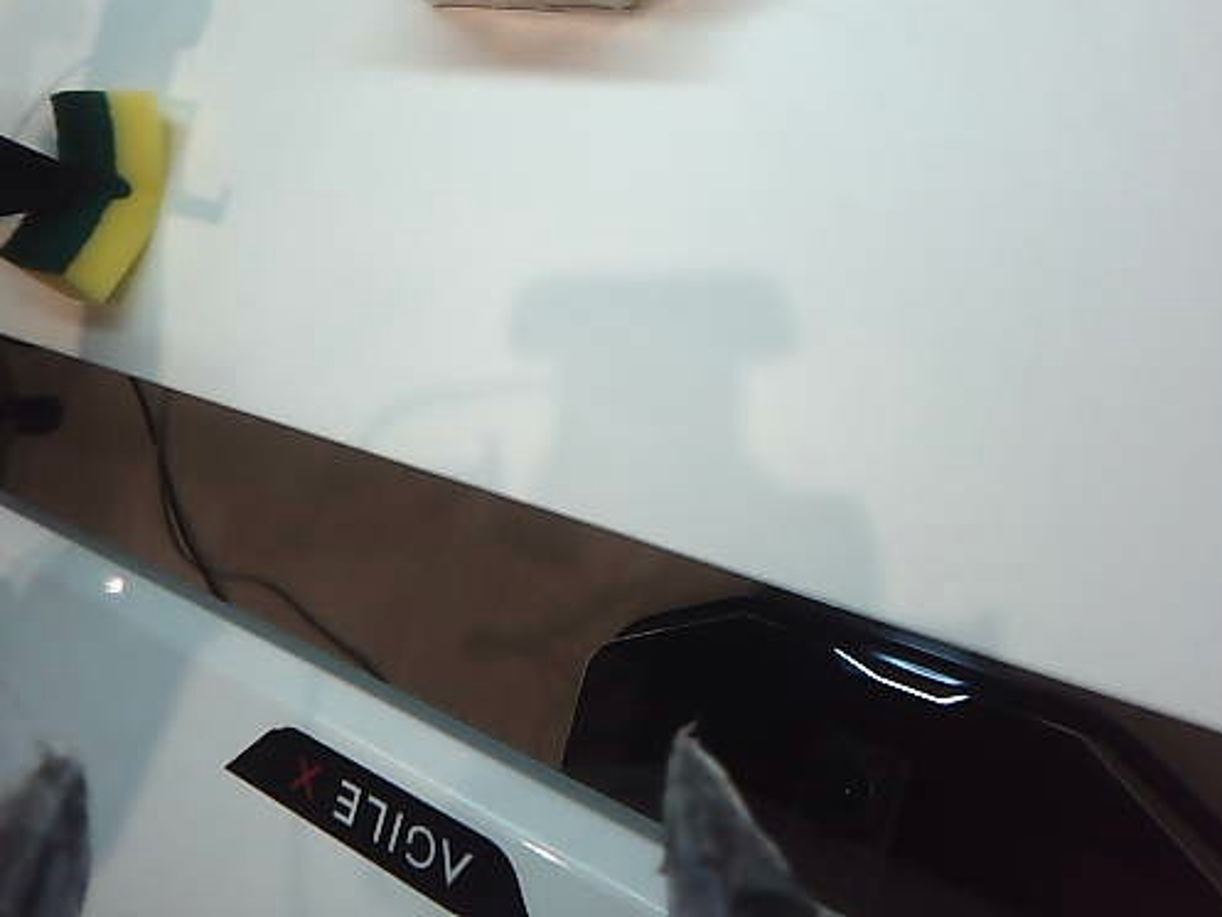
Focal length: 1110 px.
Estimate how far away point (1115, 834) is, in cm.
80.0
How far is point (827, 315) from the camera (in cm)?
33.4
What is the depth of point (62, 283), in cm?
54.3
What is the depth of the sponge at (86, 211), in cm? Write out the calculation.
Actual size ≈ 10.1 cm
Opposite edges: (60, 289), (127, 91)
Size in the image = √((127 − 60)² + (289 − 91)²) = 209 px
Distance from the camera = focal length × actual size / size in the image = 1110 × 10.1 / 209 = 53.6 cm
